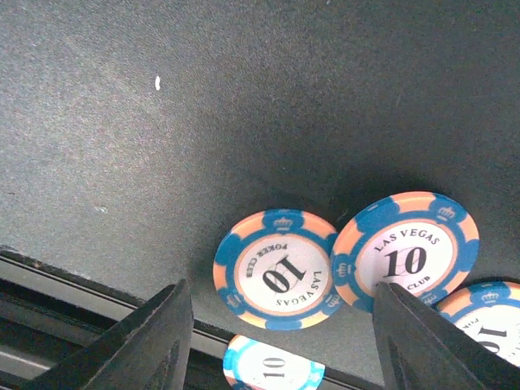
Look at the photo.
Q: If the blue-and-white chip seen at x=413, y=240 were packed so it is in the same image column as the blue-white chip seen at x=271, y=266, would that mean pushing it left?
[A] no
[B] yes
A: [B]
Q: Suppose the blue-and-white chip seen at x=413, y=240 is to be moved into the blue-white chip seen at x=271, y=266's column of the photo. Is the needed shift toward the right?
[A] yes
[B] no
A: [B]
